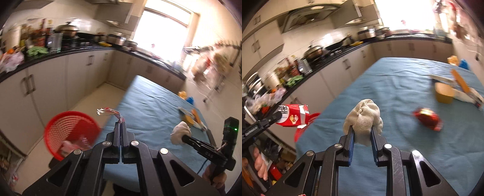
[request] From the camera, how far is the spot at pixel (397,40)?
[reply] Around 45.0 inches.
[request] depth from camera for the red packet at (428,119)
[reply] Around 6.0 inches.
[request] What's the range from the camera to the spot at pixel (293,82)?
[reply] Around 28.1 inches.
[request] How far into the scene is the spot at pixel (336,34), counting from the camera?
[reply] Around 55.0 inches.
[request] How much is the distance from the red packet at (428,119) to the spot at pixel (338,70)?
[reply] Around 42.7 inches.
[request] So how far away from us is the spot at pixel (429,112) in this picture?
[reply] Around 6.2 inches.
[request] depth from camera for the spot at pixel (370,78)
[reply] Around 15.8 inches.
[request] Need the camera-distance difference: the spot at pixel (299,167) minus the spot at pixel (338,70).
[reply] Around -39.4 inches.
